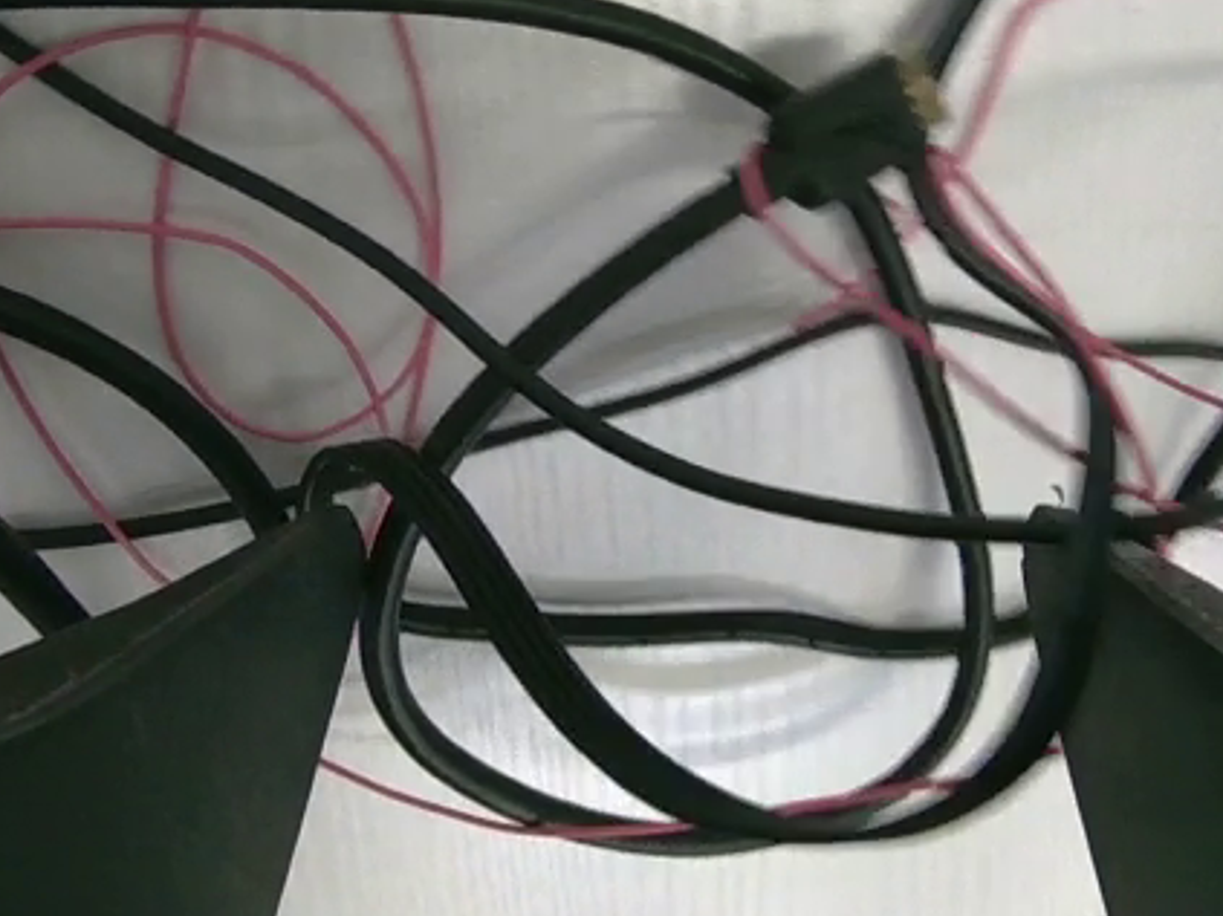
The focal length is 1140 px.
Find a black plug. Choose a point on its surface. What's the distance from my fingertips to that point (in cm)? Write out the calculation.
Where the fingertips would meet: pixel (687, 533), depth: about 14.9 cm
Black plug: pixel (857, 125), depth: about 15.9 cm
Ahead = object depth - fingertip depth = 15.9 - 14.9 = 1.0 cm
Right of the fingertips: about 2.4 cm
Down from the fingertips: about -5.6 cm
Distance = sqrt(ahead^2 + right^2 + down^2) = sqrt(1.0^2 + 2.4^2 + (-5.6)^2) = 6.2 cm
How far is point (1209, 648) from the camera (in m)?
0.096
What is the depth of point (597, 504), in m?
0.191
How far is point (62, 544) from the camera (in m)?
0.164
